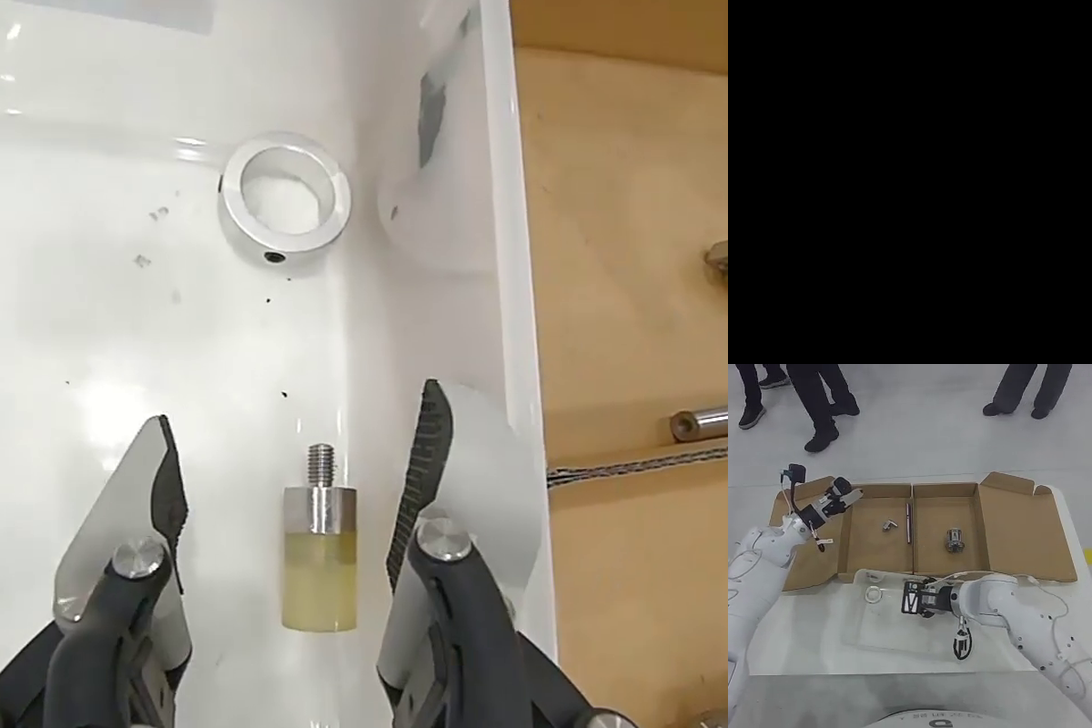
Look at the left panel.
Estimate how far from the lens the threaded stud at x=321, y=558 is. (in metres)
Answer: Somewhere near 0.173 m.
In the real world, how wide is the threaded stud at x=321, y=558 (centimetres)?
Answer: 2.4 cm or so.
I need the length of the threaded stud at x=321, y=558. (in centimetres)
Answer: It comes to about 6.0 cm.
